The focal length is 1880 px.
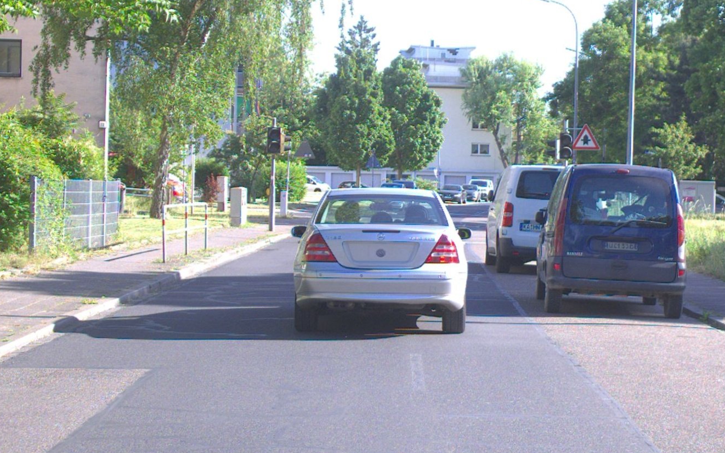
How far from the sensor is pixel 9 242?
28.7 metres

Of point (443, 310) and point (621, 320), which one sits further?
point (621, 320)

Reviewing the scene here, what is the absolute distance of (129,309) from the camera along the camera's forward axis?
71.3 ft

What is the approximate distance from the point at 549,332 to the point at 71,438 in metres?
8.94

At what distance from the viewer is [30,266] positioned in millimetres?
27427

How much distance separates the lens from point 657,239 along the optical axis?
21463 mm

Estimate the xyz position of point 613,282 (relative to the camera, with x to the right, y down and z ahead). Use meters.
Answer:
(2.87, 0.64, 21.45)

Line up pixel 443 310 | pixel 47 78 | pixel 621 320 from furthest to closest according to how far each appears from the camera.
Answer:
pixel 47 78
pixel 621 320
pixel 443 310

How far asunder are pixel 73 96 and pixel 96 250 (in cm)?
2888

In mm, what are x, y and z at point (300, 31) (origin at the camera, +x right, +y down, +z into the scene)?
(-1771, -5545, 53735)

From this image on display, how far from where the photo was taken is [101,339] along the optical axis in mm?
17373

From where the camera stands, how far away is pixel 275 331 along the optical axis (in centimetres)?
1842

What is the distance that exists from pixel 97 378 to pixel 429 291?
4.08 metres

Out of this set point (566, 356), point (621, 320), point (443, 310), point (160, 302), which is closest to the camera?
point (566, 356)

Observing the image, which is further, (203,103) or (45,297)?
(203,103)

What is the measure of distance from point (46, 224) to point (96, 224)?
3.51 m

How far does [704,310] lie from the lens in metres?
23.3

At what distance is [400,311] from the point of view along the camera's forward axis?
1803 centimetres

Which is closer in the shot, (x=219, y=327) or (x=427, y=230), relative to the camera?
(x=427, y=230)

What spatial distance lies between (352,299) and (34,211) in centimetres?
1241

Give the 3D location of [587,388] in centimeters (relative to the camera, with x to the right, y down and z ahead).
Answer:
(167, 119, 1396)

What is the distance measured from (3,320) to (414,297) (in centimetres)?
445

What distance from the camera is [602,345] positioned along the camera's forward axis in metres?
17.7
